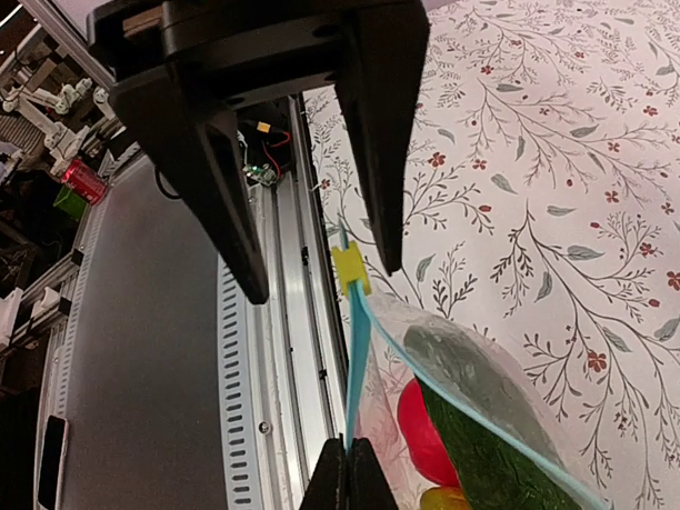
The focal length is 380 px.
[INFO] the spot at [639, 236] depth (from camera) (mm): 243
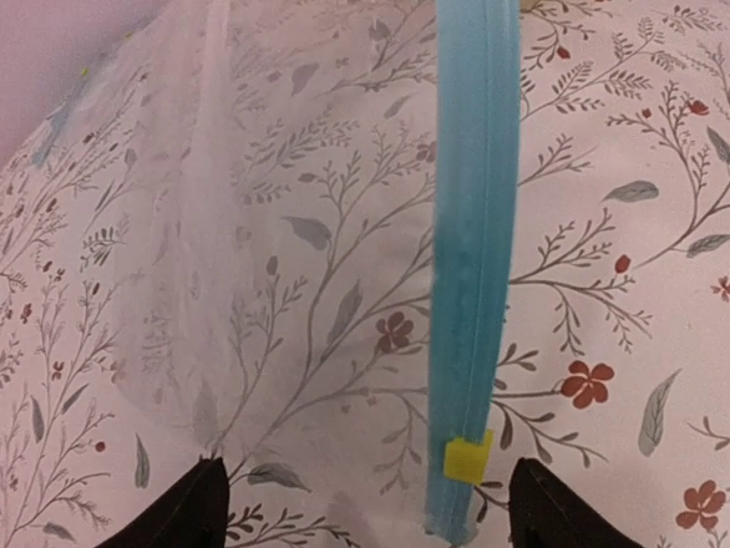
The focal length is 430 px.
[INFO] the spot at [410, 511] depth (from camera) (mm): 128
